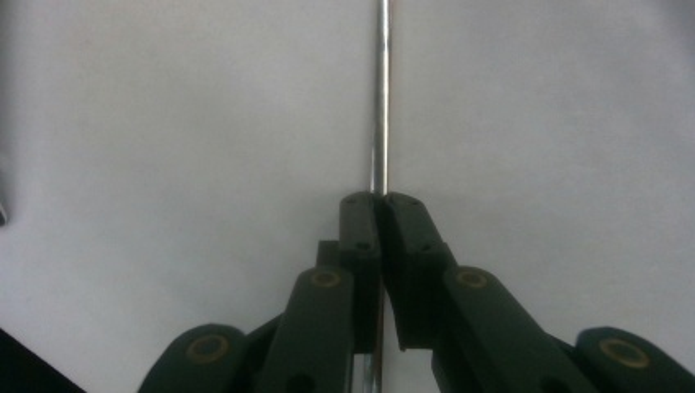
Looking through the camera, pixel 602,156 is about 4 inches away.
Measured point to point, pixel 28,257 and the thin metal chopstick near 381,99 are 5 inches apart.
The camera sees the thin metal chopstick near 381,99 at a depth of 4 inches.
Straight-line distance, pixel 99,212 to pixel 423,226: 4 inches.
When pixel 641,146 and pixel 423,226 are compared by distance to the camera, the closer is pixel 423,226.
Going straight from pixel 602,156 to pixel 441,135 covers 2 inches.
The range from the camera to pixel 499,76 is 4 inches.
Pixel 499,76 lies at a distance from pixel 641,146 of about 2 inches.
